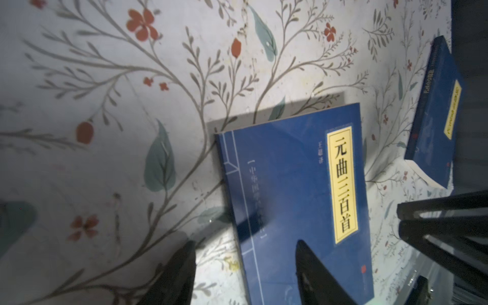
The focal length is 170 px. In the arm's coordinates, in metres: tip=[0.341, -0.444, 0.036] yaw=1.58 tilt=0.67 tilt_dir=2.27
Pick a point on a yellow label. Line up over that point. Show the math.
Yellow label: at (344, 184)
Going straight down, the gripper lands at: (239, 243)
Gap right in the image ≈ 0.091 m
Gap up in the image ≈ 0.023 m
Image right, in the arm's axes = (cos(yaw), sin(yaw)) = (cos(1.58), sin(1.58)) = (-0.009, 1.000)
Image up, in the arm's axes = (-sin(yaw), cos(yaw)) = (-1.000, -0.009)
Move = gap right × image right + gap up × image up = 0.091 × (-0.009, 1.000) + 0.023 × (-1.000, -0.009) = (-0.024, 0.091) m
Goal = tip + move = (0.341, -0.444) + (-0.024, 0.091) = (0.317, -0.353) m
Length of the move = √((-0.024)² + 0.091²) = 0.094 m
Lined up to begin with (within 0.02 m)? 0.094 ≥ 0.02, so no
